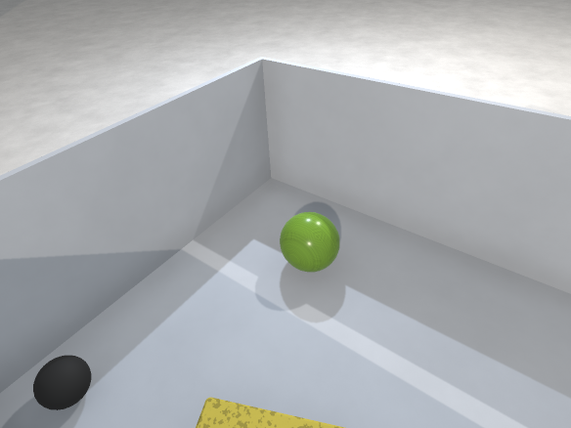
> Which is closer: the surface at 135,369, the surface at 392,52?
Of the surface at 135,369 and the surface at 392,52, the camera is closer to the surface at 135,369.
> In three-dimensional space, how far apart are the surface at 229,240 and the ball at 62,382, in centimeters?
The Euclidean distance from the surface at 229,240 to the ball at 62,382 measures 21.3cm.
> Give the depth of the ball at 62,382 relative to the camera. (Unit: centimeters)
The distance between the camera and the ball at 62,382 comes out to 27.5cm.
